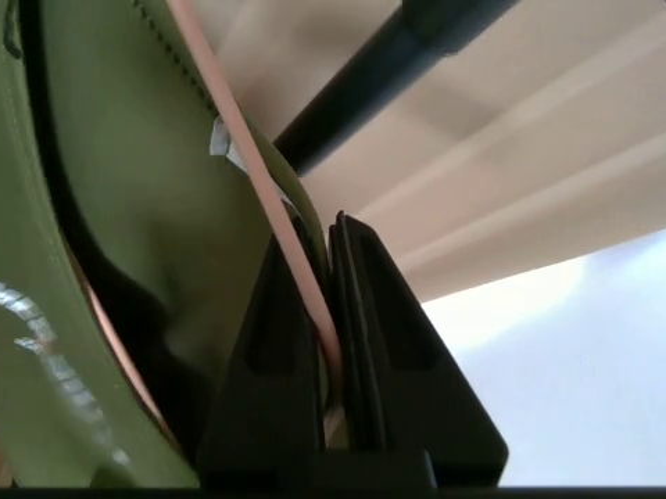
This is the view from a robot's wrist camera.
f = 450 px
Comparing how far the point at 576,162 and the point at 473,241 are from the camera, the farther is the point at 473,241.
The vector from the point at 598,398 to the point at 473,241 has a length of 12.6 inches.
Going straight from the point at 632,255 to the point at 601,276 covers 2.2 inches.
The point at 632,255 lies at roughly 30.3 inches from the camera.
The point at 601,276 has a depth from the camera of 31.4 inches.
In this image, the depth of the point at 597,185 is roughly 27.6 inches.
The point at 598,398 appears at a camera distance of 30.2 inches.
